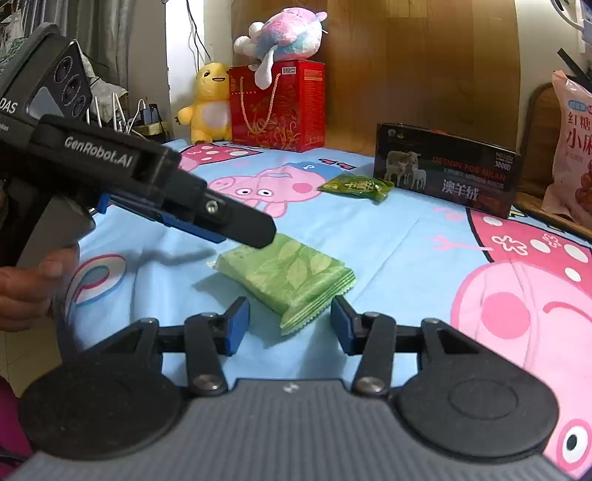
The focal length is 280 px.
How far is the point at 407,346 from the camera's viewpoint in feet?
0.294

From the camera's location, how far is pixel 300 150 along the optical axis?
549mm

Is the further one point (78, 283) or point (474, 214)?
point (474, 214)

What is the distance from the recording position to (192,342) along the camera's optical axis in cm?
7.6

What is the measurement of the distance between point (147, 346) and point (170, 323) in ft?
0.303

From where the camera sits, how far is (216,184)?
366 mm

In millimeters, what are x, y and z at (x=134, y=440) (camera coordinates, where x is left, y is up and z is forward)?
(27, -36, 33)

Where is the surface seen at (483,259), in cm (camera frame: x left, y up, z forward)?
(-16.6, -1.8, 19.4)

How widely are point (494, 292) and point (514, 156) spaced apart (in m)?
0.197

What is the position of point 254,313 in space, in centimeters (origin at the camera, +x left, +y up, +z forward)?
(2.1, -4.5, 15.8)

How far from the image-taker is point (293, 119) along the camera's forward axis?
0.522 m

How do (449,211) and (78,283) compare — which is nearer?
(78,283)

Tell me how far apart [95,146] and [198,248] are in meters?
0.161

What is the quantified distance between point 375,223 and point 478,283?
11.6cm

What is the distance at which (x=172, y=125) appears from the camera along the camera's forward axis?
0.735 metres

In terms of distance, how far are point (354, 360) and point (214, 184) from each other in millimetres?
305

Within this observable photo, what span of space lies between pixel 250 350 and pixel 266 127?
1.723 ft

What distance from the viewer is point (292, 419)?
1.71 inches

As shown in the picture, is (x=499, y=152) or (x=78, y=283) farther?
(x=499, y=152)

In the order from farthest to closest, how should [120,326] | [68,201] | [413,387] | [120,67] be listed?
[120,67] > [120,326] > [68,201] > [413,387]

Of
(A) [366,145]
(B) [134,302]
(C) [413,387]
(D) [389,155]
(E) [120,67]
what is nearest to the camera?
(C) [413,387]

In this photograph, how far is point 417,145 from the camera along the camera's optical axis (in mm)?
311

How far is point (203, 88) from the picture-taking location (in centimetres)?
56.5
